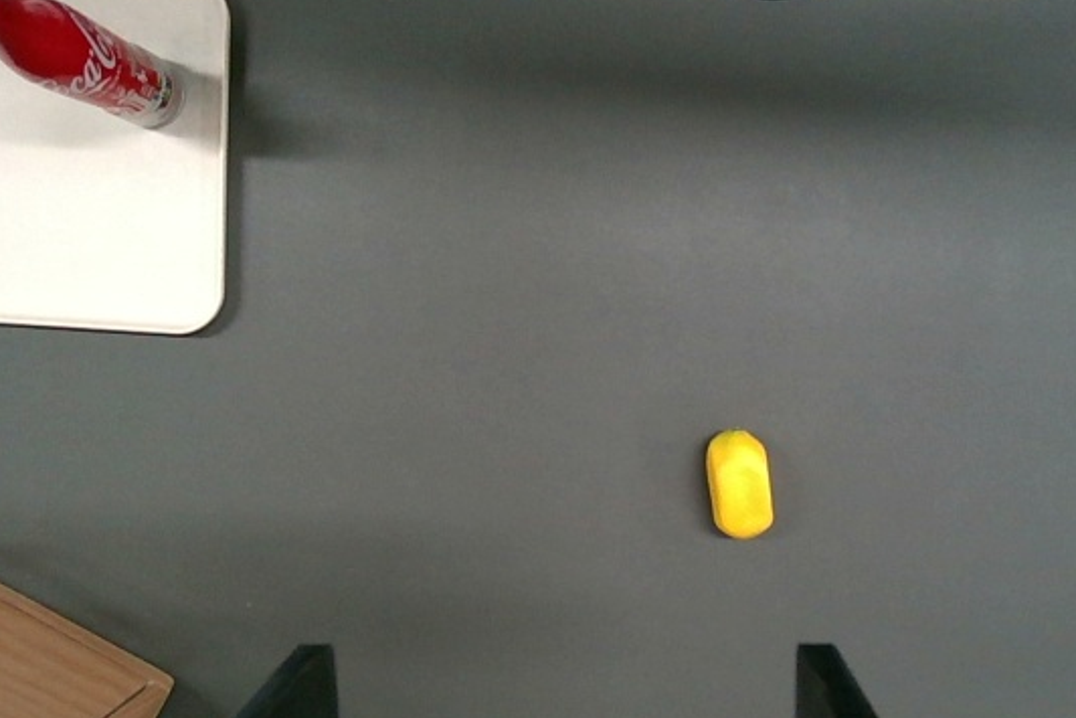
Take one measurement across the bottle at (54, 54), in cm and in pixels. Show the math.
Actual span ≈ 5.1 cm
Endpoints: (40, 84), (77, 10)
Span in the image = √((77 - 40)² + (84 - 10)²) = 83 px
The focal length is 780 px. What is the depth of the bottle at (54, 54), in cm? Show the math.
Depth = focal length × actual span / span in the image = 780 × 5.1 / 83 = 47.9 cm
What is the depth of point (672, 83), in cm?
58.3
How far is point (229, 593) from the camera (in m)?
0.61
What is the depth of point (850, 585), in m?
0.62
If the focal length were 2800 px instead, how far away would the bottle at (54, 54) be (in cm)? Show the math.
Depth = focal length × actual span / span in the image = 2800 × 5.1 / 83 = 172.0 cm
